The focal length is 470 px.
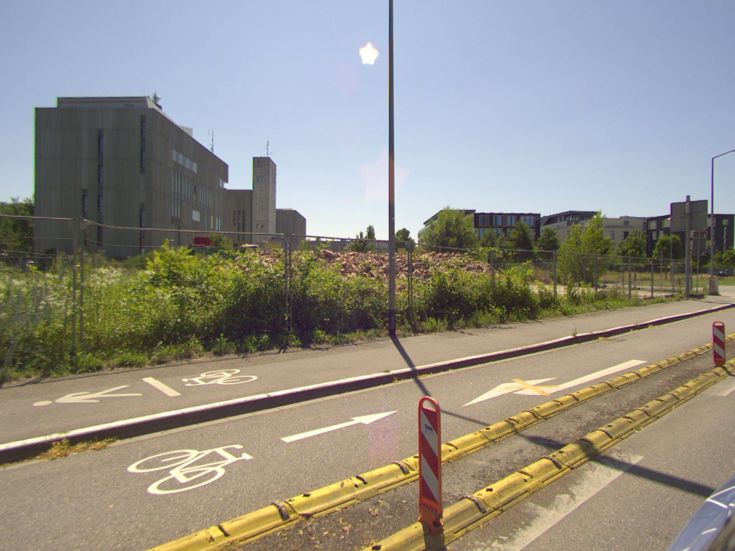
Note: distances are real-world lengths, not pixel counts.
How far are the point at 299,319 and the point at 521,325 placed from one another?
6.01 metres

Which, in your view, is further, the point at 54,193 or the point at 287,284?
the point at 54,193

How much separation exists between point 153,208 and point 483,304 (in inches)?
2582

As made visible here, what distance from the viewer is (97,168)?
66.9m

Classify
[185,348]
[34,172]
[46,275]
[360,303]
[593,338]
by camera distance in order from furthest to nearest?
[34,172] > [593,338] > [360,303] > [46,275] > [185,348]

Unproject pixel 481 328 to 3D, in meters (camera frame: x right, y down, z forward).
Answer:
(2.72, 1.23, 11.28)

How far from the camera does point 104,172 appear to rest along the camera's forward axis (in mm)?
66793

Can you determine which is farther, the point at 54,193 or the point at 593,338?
the point at 54,193

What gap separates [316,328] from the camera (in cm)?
889

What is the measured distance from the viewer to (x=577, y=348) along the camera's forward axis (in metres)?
9.62

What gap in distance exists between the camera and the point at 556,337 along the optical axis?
1035 centimetres

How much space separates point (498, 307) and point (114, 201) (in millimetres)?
68721

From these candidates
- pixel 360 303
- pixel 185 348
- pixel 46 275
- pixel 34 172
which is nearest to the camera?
pixel 185 348

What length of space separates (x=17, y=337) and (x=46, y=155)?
76.3 metres

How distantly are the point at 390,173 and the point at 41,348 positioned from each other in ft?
22.4

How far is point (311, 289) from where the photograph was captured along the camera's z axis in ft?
30.9

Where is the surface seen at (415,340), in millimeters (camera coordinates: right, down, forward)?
(948, 1250, 9355)

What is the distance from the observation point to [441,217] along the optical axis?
193 feet

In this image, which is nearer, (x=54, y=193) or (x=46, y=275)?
(x=46, y=275)

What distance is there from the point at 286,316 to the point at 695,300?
2193cm

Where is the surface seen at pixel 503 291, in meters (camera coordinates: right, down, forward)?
(3.95, 0.44, 13.79)

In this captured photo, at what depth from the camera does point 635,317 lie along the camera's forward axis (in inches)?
588

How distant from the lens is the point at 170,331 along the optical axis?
7.36 m
